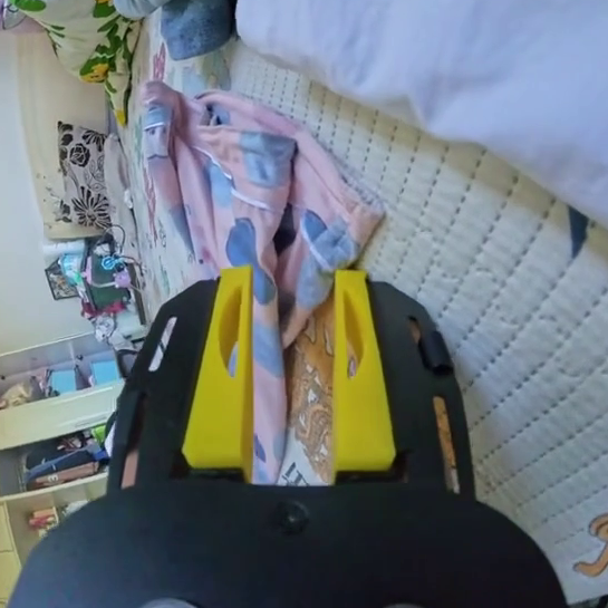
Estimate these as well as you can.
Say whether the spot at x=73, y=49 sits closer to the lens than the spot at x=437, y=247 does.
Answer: no
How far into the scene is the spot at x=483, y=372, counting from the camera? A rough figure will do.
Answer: 10 centimeters
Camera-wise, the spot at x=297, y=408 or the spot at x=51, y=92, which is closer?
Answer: the spot at x=297, y=408
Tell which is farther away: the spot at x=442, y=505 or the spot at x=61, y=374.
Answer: the spot at x=61, y=374
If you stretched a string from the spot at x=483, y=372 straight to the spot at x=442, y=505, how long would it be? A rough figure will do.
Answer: 6 centimeters
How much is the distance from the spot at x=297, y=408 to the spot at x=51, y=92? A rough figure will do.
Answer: 199 centimeters
